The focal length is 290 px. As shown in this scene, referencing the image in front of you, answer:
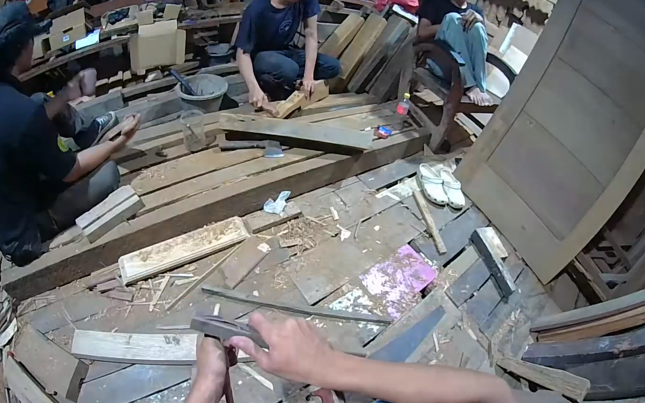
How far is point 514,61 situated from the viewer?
1.552 meters

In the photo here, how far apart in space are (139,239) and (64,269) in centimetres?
31.8

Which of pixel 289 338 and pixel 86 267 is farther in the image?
pixel 86 267

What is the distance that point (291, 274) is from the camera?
945mm

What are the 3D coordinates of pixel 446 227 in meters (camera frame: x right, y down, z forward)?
(0.560, 0.118, 1.225)

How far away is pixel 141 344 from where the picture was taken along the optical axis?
630 mm

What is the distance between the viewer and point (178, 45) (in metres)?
1.389

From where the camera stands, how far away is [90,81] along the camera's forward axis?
0.800 m

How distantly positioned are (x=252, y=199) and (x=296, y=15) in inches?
41.10

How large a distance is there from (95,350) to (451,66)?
6.376ft

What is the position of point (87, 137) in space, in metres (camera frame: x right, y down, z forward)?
(-1.134, -0.311, 1.043)

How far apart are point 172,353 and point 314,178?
84.2cm

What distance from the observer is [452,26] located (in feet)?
3.876

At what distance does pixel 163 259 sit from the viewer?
0.839m

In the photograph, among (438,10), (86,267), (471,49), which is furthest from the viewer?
(438,10)

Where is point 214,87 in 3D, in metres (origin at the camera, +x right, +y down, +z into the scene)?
(-0.620, -0.653, 1.499)

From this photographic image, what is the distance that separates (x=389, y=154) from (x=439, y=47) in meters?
0.705

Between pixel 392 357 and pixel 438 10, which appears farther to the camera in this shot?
pixel 438 10

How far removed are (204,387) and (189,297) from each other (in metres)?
0.576

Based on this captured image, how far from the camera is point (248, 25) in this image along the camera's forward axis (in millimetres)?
1271

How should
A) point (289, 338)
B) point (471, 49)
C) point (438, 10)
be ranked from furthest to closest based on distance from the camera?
point (438, 10)
point (471, 49)
point (289, 338)

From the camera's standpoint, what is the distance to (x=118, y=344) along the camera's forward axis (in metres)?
0.609

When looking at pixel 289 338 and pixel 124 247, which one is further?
pixel 124 247
